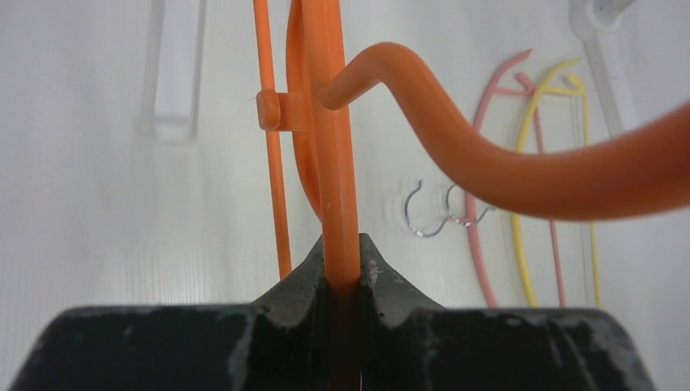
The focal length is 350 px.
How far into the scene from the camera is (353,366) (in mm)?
96

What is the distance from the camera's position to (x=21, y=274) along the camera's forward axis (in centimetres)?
26.7

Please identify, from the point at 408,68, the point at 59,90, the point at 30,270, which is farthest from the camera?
the point at 59,90

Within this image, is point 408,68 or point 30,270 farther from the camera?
point 30,270

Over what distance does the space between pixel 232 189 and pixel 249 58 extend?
0.133 m

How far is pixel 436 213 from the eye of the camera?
0.371 m

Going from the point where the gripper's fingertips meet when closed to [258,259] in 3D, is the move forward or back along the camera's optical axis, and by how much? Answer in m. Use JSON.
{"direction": "forward", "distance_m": 0.166}

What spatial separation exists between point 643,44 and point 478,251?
1.402 feet

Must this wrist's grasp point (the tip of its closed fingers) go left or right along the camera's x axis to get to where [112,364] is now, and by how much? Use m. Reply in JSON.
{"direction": "left", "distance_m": 0.019}

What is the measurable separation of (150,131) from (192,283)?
0.455 ft

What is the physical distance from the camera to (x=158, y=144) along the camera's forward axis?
0.309 m

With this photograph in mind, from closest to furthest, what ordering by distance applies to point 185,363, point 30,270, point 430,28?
point 185,363 < point 30,270 < point 430,28

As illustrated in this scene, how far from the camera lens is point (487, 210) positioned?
38.6 centimetres

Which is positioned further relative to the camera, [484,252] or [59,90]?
[484,252]

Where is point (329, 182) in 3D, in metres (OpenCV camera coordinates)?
(-0.006, -0.004, 0.093)

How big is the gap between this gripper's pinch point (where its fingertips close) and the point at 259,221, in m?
0.190

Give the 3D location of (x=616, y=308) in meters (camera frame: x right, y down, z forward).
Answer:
(0.314, 0.132, 0.411)

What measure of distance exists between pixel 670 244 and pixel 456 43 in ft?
1.248

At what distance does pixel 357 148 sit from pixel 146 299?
232 mm

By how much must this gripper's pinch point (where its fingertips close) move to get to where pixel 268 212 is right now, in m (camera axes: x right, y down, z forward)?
(-0.074, -0.004, 0.175)

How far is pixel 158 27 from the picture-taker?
327 mm

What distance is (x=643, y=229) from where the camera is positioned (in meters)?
0.444

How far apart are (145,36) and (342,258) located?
33.9cm

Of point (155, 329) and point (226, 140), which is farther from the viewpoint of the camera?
point (226, 140)

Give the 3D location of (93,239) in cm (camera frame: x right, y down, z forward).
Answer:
(-20.9, 3.5, 28.3)

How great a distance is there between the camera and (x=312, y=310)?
0.072 meters

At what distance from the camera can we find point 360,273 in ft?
0.322
